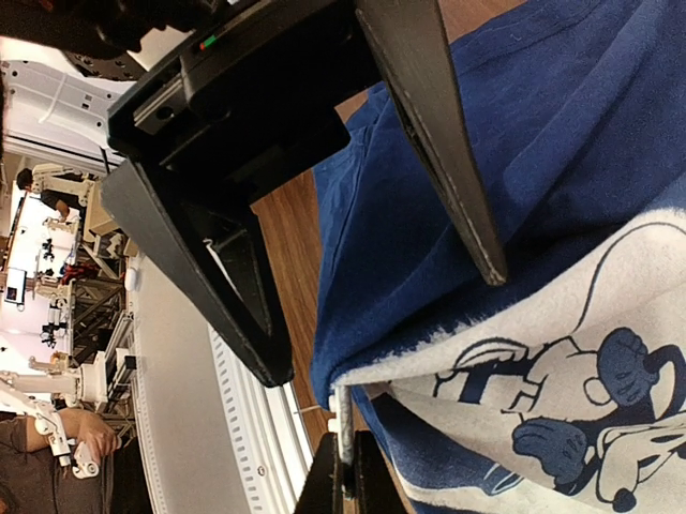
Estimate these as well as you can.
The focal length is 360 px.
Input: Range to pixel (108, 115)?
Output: 9.3 cm.
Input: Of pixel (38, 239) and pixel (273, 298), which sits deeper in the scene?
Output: Pixel (38, 239).
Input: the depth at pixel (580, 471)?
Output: 9.4 cm.
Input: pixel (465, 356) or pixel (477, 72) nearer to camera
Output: Pixel (465, 356).
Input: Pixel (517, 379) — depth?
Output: 10.1 cm.
